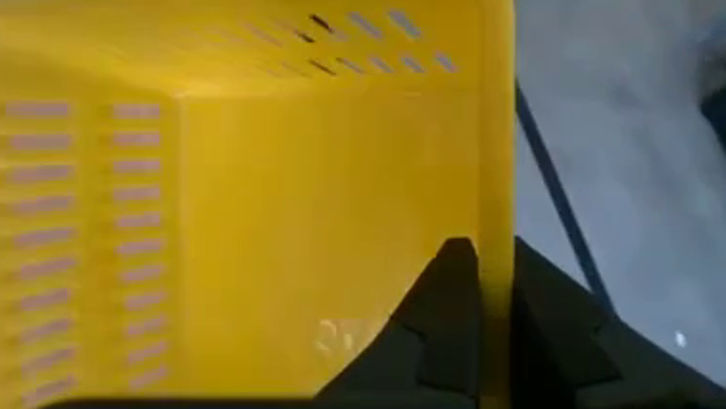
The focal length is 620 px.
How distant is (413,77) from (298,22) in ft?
0.137

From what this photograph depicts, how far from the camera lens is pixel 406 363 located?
2.49 inches

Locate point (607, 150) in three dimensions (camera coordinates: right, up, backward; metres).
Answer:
(0.836, 0.183, -2.027)

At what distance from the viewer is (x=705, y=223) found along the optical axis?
6.932 ft

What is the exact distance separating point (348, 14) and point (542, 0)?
236.0 centimetres

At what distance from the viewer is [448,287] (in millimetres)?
82

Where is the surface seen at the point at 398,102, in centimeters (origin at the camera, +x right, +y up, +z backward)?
(0.9, 2.6, -15.5)

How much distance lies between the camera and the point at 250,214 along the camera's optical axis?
17.5 centimetres

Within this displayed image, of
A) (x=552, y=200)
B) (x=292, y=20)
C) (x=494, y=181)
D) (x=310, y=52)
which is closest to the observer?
(x=494, y=181)

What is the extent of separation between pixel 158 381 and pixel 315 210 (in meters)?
0.067

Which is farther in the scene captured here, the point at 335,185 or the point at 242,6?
the point at 335,185

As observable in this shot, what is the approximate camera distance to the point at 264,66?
14.8 cm

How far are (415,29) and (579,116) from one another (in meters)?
2.070

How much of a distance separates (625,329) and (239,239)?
0.415ft

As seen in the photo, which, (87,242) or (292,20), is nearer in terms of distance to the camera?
(292,20)

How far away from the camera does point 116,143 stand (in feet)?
0.530

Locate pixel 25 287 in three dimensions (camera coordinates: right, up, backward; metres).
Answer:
(-0.076, -0.018, -0.144)

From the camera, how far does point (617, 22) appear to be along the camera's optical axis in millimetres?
2430

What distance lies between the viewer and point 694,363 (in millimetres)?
1795

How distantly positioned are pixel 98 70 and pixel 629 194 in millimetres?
2058

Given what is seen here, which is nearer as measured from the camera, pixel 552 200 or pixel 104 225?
pixel 104 225

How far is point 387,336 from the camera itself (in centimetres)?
6.9

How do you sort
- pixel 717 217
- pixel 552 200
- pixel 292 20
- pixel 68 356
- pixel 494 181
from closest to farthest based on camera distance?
pixel 494 181 < pixel 292 20 < pixel 68 356 < pixel 552 200 < pixel 717 217
